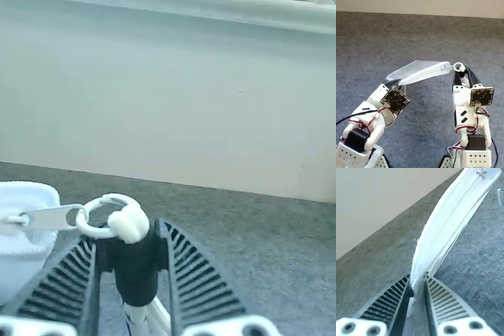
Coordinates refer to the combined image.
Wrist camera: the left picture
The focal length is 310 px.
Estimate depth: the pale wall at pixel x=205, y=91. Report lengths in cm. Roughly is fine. 45 cm
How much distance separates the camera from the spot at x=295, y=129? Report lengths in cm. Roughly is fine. 48 cm
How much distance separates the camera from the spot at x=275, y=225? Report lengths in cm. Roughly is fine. 44 cm
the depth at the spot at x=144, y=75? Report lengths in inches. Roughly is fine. 17 in
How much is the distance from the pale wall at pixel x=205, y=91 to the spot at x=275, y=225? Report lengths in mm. 209 mm
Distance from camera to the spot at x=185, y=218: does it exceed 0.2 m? yes
